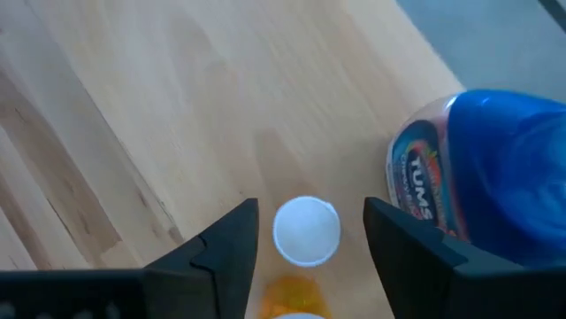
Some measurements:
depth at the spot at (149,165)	0.17 m
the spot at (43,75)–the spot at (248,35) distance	0.29 m
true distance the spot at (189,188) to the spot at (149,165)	0.03 m
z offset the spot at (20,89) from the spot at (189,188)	0.15 m
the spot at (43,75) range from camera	0.33 m
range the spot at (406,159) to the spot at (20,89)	0.41 m
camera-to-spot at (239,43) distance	0.18 m
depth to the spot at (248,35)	0.18 m
